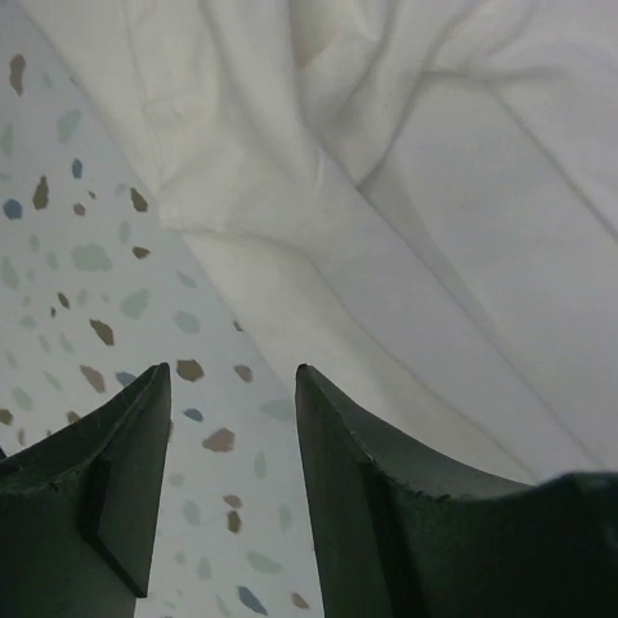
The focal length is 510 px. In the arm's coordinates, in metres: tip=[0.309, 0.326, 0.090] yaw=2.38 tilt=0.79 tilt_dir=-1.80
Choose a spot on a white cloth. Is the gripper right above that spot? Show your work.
White cloth: pixel (479, 121)
Where the gripper would land: (316, 324)
Offset right in the image ≈ 0.057 m
Offset up in the image ≈ 0.078 m
Image right, in the arm's axes = (cos(yaw), sin(yaw)) = (cos(2.38), sin(2.38)) = (-0.724, 0.690)
Image up, in the arm's axes = (-sin(yaw), cos(yaw)) = (-0.690, -0.724)
Move = offset right × image right + offset up × image up = 0.057 × (-0.724, 0.690) + 0.078 × (-0.690, -0.724) = (-0.095, -0.017) m
New position = tip + move = (0.309, 0.326) + (-0.095, -0.017) = (0.214, 0.309) m
Distance to move = √((-0.095)² + (-0.017)²) = 0.097 m
Lined up (within 0.02 m)? 0.097 ≥ 0.02, so no
